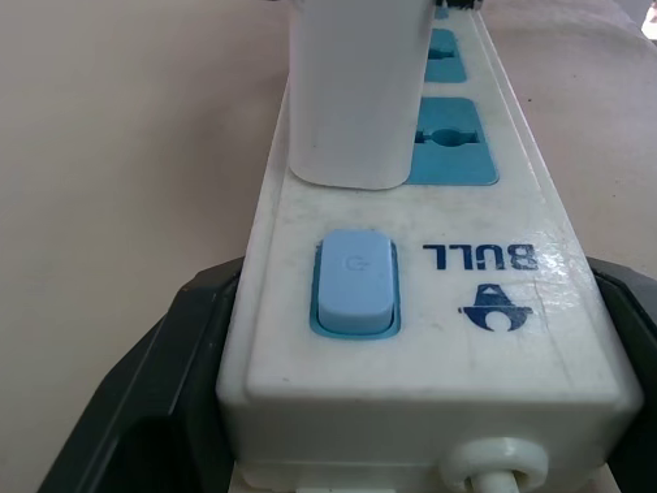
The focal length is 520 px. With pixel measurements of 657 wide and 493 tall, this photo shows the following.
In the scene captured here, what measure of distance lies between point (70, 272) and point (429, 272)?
0.080 metres

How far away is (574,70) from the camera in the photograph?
0.187 meters

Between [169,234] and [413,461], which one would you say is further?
[169,234]

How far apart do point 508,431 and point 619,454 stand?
0.018m

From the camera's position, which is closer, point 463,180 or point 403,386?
point 403,386

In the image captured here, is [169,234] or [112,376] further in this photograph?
[169,234]

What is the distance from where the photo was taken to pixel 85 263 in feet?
0.384

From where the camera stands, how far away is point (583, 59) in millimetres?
194

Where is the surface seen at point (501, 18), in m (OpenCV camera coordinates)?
(0.076, -0.100, 0.218)

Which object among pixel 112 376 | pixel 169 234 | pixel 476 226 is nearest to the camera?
pixel 112 376

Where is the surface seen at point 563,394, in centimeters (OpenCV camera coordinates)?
(3.1, 1.9, 6.6)

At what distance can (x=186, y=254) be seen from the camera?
11.9 cm

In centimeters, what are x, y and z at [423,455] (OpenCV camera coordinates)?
(1.4, 3.1, 7.6)

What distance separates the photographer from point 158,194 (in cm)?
13.3

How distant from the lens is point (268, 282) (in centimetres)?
8.1

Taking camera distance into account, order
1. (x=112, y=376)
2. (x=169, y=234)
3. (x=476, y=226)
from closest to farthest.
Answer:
(x=112, y=376) < (x=476, y=226) < (x=169, y=234)

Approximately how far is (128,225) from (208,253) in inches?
0.89

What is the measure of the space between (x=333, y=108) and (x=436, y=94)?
4.6 centimetres

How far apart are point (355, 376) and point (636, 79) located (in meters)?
0.180

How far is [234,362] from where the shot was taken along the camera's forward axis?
7.1cm

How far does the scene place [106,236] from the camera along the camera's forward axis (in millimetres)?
123

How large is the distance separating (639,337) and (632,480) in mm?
20

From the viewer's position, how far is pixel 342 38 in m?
0.076
